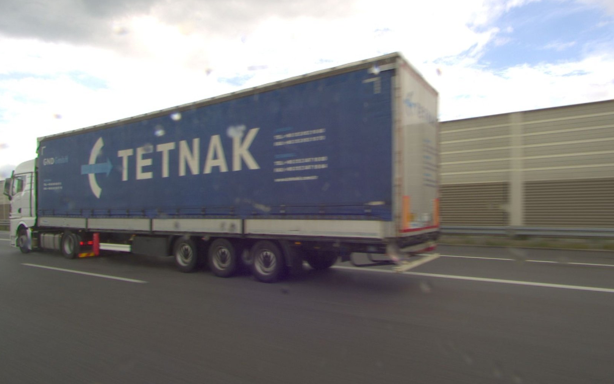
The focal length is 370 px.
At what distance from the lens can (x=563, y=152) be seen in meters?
15.4

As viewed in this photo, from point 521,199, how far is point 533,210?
648mm

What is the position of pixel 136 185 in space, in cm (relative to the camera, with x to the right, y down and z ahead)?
(-466, -15, 1046)

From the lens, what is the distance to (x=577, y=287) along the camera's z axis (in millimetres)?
6876

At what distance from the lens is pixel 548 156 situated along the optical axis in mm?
15721

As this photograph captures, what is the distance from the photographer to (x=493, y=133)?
1702 cm

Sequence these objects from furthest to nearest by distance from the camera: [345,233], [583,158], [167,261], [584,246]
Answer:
[583,158] > [584,246] > [167,261] > [345,233]

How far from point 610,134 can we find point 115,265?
62.0 ft

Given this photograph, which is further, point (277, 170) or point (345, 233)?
point (277, 170)

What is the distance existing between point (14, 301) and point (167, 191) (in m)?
3.89

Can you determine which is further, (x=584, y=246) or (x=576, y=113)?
(x=576, y=113)

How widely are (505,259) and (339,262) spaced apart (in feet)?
17.8

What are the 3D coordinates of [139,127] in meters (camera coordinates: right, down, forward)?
(-4.59, -1.69, 10.52)

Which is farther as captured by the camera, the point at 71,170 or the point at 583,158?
the point at 583,158

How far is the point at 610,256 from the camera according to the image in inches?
451

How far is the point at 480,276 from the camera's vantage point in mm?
7978

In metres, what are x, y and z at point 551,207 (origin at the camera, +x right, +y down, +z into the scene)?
(10.52, 0.66, 15.47)

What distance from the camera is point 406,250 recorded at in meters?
6.52

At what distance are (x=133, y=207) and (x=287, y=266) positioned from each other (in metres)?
5.44

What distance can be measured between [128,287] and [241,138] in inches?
146

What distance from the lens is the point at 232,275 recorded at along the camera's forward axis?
28.9ft

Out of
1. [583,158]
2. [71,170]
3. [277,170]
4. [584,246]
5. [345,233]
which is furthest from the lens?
[583,158]

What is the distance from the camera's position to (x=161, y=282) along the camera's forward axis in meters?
7.99
